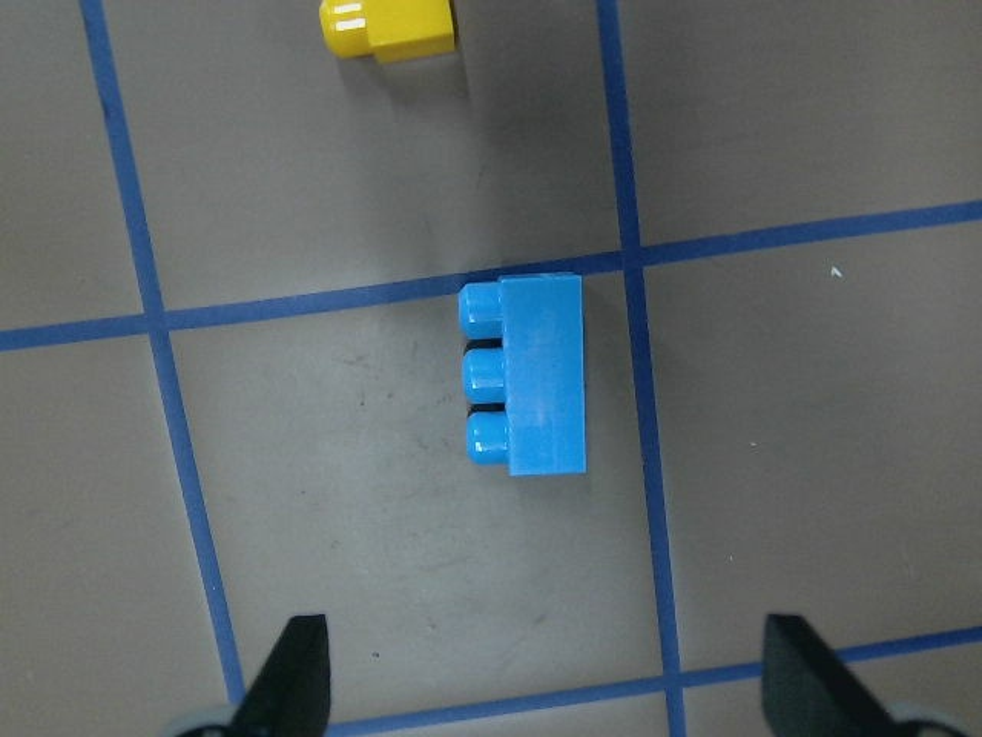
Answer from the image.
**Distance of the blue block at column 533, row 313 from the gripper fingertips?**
19.0 centimetres

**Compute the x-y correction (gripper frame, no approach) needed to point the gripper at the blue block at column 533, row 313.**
right 0.4 centimetres, up 6.4 centimetres

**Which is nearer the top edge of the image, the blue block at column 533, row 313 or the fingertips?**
the blue block at column 533, row 313

